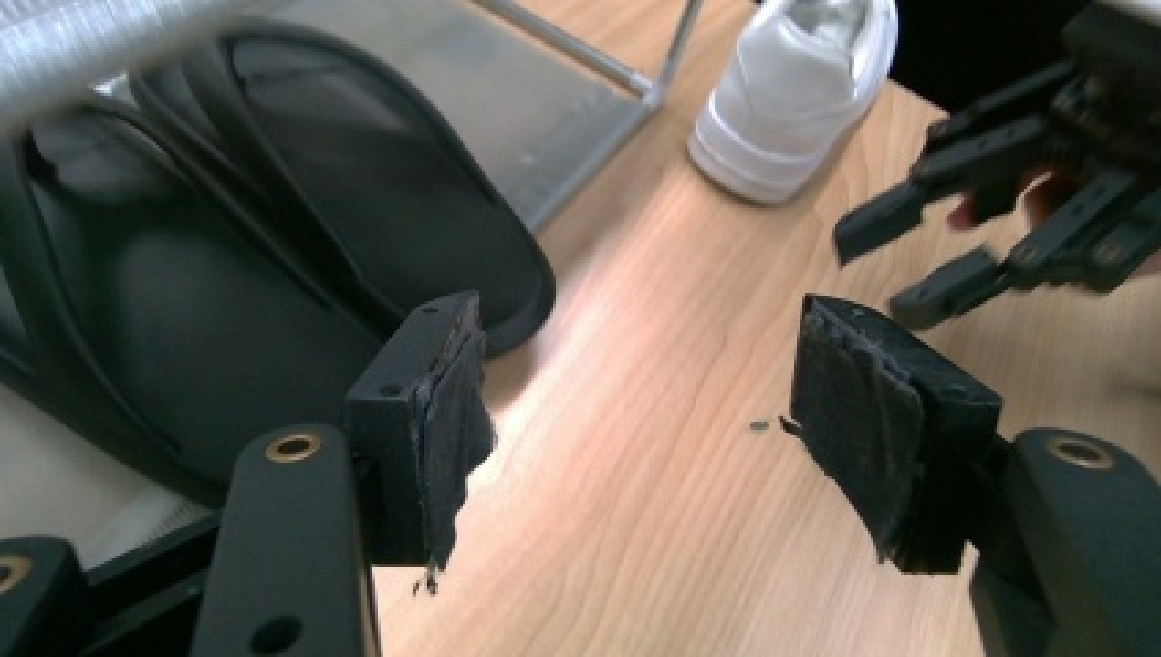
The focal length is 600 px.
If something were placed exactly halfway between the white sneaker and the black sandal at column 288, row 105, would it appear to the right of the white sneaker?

no

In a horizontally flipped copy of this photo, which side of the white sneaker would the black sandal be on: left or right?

right

